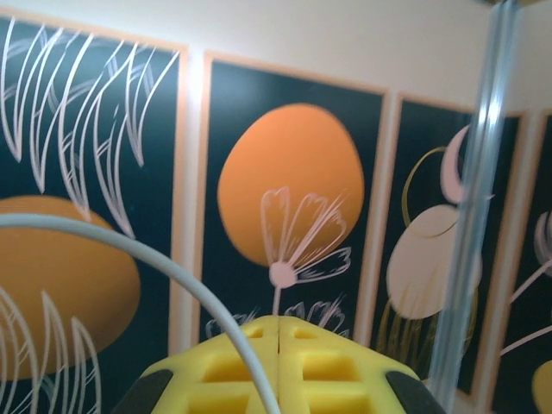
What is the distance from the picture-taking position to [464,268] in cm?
74.4

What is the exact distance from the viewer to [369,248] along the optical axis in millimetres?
639

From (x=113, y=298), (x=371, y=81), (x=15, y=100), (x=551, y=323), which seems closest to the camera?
(x=15, y=100)

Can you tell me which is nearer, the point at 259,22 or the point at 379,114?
the point at 259,22

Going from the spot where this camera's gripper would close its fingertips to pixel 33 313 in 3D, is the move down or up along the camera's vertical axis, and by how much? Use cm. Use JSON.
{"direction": "down", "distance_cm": 9.3}

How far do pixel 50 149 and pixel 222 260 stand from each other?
260 millimetres

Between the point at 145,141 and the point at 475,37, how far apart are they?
656mm

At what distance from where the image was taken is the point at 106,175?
41.9 centimetres

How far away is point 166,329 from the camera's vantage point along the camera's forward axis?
0.488m

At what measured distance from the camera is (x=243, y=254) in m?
0.523

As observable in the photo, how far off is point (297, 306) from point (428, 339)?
0.385 metres

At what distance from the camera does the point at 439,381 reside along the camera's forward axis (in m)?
0.794

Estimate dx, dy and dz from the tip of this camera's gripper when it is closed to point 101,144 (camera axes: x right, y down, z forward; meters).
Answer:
(-0.211, -0.112, 0.317)

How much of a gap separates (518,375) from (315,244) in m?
0.500

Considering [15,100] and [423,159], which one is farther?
[423,159]

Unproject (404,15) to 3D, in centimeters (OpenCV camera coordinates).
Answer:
(22.1, -33.0, 57.6)

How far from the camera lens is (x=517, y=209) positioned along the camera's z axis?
0.661 meters

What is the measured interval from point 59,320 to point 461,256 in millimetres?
756

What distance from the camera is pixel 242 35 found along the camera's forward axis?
1.518ft

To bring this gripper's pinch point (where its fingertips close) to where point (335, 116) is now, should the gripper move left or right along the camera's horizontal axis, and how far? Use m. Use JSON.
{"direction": "right", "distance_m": 0.098}

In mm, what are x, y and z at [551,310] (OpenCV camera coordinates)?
(506, 186, 617)

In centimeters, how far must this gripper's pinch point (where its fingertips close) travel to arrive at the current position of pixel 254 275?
45.1

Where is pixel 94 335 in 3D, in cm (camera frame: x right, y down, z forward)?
(-23.7, 16.7, 44.5)

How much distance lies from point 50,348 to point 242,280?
26.3 centimetres

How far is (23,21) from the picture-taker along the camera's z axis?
1.175ft

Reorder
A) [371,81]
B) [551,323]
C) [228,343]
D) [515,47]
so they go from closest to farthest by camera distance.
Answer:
1. [228,343]
2. [371,81]
3. [551,323]
4. [515,47]

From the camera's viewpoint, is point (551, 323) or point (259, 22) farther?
point (551, 323)
